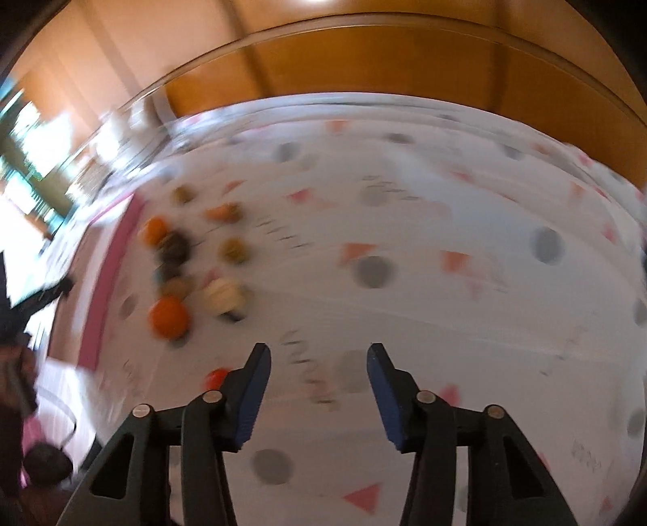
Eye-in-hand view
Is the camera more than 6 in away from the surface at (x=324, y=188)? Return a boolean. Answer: True
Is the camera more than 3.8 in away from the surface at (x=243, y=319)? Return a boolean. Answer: True
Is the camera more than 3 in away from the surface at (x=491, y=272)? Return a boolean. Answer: True
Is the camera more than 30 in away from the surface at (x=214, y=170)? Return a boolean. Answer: False
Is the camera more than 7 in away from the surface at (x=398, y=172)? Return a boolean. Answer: True
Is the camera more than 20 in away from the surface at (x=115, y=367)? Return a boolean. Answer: False
